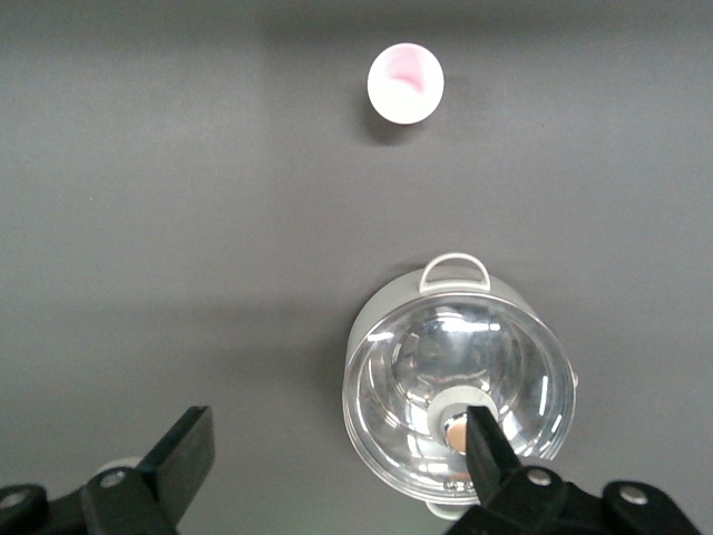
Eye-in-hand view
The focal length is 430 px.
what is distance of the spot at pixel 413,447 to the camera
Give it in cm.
50.5 cm
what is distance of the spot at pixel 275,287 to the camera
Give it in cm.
56.9 cm
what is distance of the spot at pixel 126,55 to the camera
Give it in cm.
51.9 cm
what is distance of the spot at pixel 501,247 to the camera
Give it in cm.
54.5 cm
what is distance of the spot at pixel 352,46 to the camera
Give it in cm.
50.8 cm
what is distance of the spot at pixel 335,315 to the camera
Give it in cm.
57.4 cm
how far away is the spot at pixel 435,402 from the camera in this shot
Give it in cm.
42.2 cm
